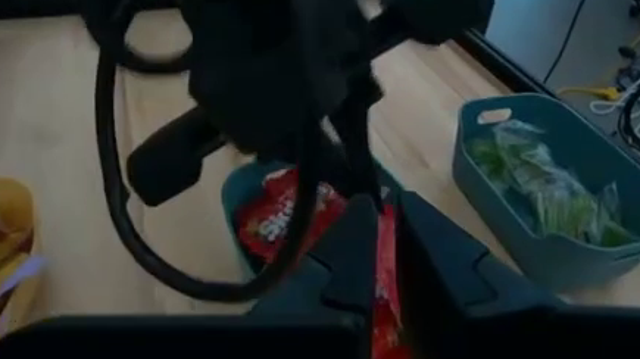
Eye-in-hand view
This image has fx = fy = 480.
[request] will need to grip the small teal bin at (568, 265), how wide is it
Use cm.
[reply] 15.8 cm
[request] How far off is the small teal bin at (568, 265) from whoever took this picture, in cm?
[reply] 29.1 cm
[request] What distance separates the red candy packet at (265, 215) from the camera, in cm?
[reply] 28.8 cm
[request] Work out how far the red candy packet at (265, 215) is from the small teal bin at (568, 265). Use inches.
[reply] 7.4 in
